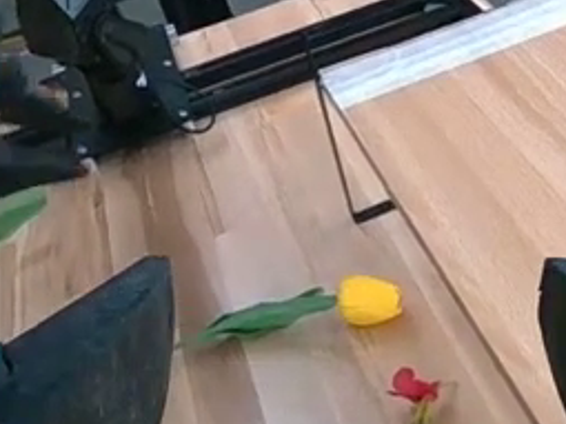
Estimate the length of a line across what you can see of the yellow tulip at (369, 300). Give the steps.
Real span ≈ 4.3 cm
Opposite edges: (338, 300), (400, 300)
Span in the image = 400 − 338 = 62 px
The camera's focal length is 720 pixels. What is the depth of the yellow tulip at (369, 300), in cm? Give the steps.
Distance = focal length × real span / span in the image = 720 × 4.3 / 62 = 49.9 cm
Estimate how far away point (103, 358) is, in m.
0.076
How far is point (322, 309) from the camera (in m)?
0.523
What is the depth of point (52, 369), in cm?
7.0
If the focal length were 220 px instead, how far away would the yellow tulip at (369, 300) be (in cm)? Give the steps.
Distance = focal length × real span / span in the image = 220 × 4.3 / 62 = 15.3 cm
